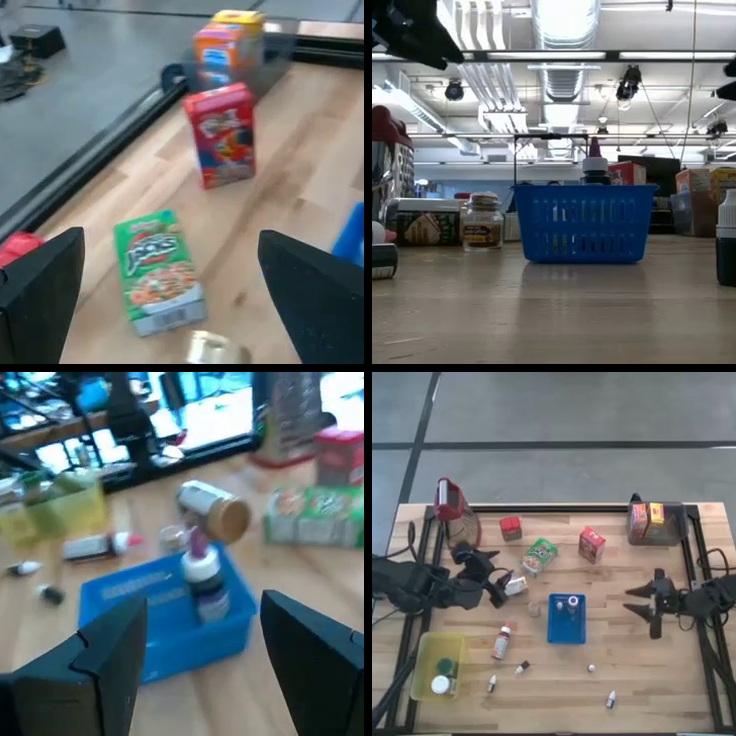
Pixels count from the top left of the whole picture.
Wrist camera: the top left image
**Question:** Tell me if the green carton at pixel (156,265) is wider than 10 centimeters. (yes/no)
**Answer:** no

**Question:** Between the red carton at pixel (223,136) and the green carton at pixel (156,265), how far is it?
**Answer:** about 17.4 centimeters

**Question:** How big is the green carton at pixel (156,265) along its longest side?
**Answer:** about 12.8 centimeters

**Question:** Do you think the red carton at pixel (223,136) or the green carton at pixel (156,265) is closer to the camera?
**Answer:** the green carton

